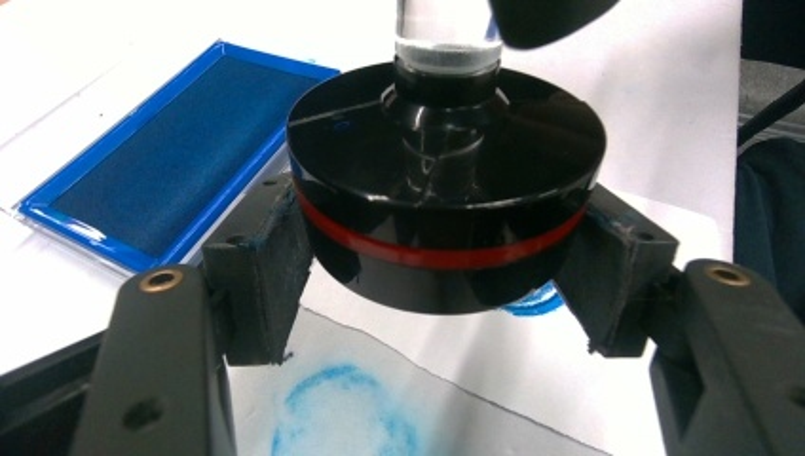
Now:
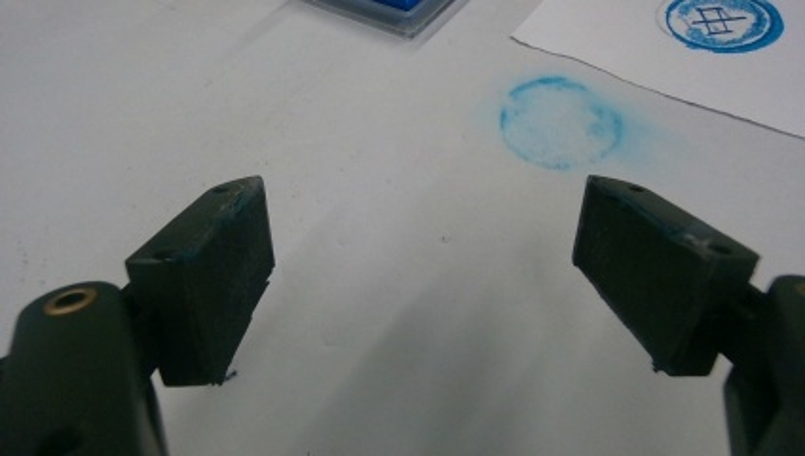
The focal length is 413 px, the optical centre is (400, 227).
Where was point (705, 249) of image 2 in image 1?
on the gripper
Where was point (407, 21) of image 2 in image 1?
hidden
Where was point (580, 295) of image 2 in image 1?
out of view
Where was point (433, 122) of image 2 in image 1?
out of view
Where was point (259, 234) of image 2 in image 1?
on the gripper
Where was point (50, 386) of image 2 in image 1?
on the gripper
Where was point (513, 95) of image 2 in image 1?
[291, 403]
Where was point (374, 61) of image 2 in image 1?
hidden
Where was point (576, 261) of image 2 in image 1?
on the gripper
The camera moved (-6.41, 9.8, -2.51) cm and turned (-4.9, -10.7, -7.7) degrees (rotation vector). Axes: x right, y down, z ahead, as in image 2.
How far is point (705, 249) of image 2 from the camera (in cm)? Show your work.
In image 1: it moves with the camera, so can't triangulate
Depth ≈ 6.6 cm
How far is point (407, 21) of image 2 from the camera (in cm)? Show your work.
In image 1: hidden, so can't triangulate
Depth ≈ 19.8 cm
